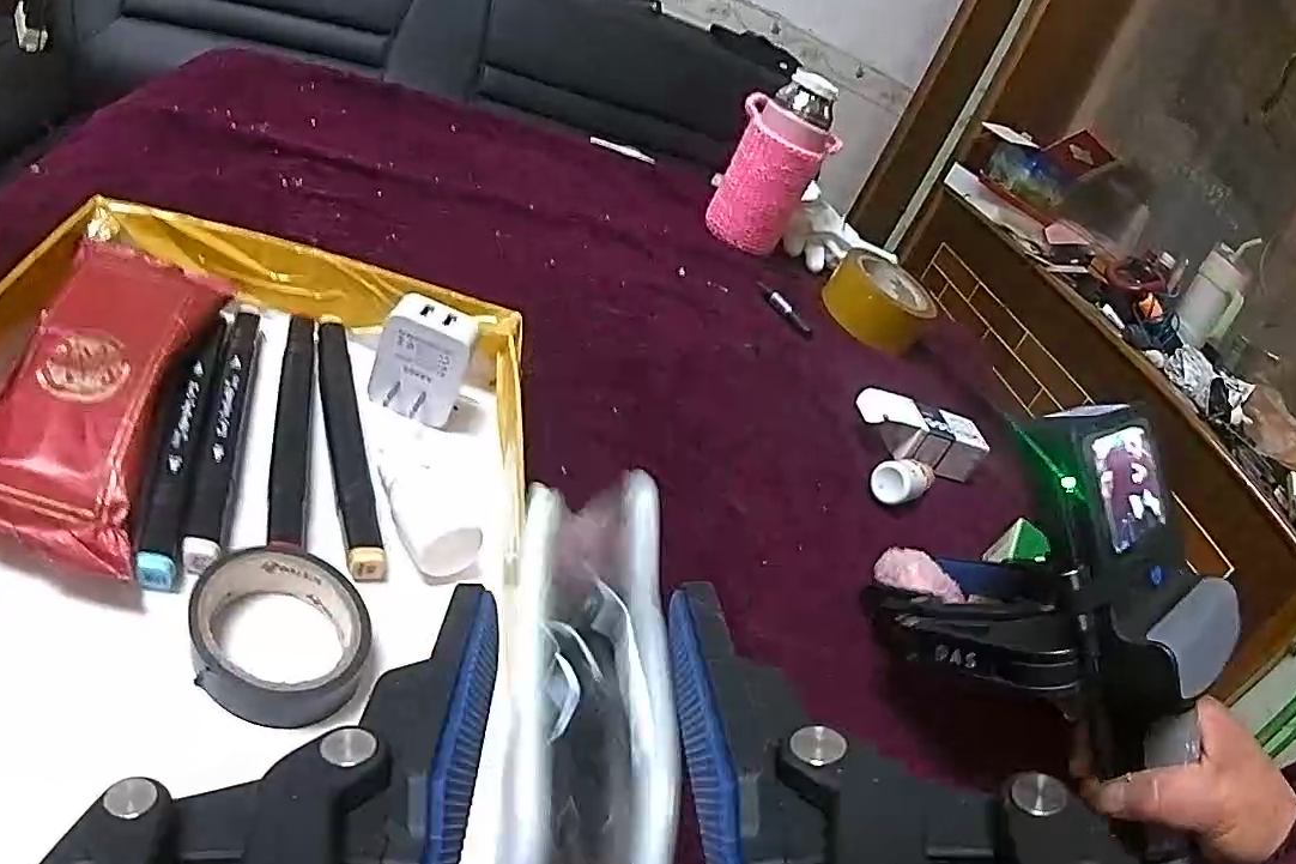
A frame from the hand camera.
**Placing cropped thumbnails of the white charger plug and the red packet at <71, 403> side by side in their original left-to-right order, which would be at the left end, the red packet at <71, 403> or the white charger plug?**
The red packet

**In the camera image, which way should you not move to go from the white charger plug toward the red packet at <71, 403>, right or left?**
Right

